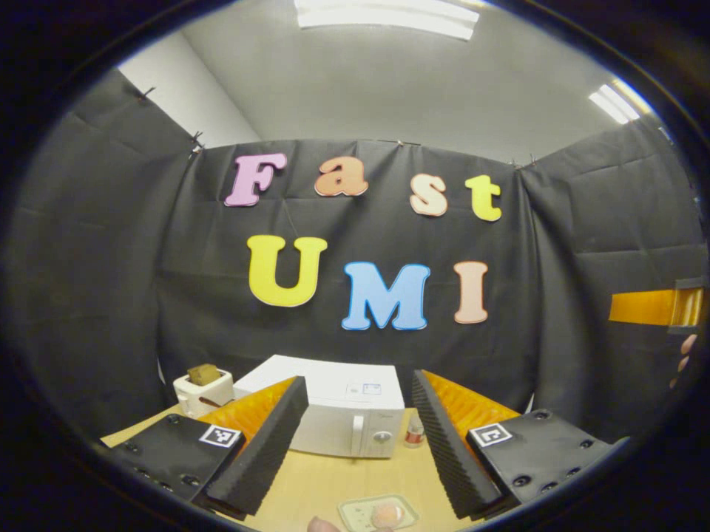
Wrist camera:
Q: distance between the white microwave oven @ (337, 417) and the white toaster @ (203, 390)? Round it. 46 centimetres.
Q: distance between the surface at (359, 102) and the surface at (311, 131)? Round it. 89 centimetres.
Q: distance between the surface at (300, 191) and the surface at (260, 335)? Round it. 77 centimetres.
